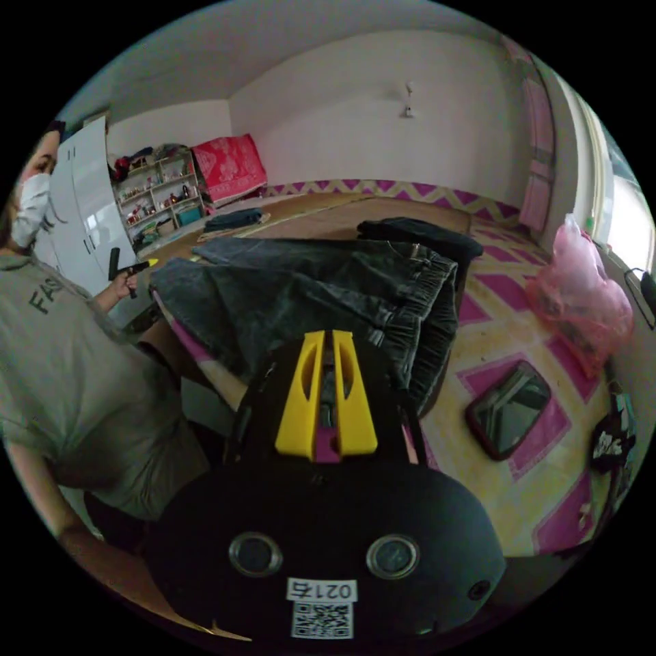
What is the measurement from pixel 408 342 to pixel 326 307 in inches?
7.44

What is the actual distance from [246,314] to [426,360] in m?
0.403

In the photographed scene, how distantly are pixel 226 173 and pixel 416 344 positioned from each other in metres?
3.885

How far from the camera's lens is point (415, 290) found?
40.9 centimetres

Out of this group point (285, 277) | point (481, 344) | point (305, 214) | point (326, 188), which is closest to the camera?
point (481, 344)

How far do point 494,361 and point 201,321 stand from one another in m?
0.720

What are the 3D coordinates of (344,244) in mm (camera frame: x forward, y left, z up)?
(677, -49, 332)

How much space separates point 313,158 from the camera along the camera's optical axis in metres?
2.101

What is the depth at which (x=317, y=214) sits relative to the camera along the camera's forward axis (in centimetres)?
122.6

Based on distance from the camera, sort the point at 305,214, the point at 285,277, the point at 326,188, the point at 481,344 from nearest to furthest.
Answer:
the point at 481,344 < the point at 285,277 < the point at 305,214 < the point at 326,188

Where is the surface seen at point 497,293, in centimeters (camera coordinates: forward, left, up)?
(47.0, -52.5, 12.7)

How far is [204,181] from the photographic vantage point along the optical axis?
2.172 meters

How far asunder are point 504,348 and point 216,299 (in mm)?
780

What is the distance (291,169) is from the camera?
239.6 cm

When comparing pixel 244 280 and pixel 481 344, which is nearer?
pixel 481 344

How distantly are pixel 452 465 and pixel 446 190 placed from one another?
2385 millimetres

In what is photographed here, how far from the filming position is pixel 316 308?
42.0 cm

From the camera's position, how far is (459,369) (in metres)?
0.318

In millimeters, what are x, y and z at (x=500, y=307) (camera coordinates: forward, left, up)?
(425, -485, 74)

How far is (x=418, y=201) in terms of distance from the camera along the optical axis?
1.728 metres

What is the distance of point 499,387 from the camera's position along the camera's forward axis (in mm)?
260

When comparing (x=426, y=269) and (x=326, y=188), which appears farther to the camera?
(x=326, y=188)

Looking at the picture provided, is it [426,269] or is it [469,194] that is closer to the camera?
[426,269]
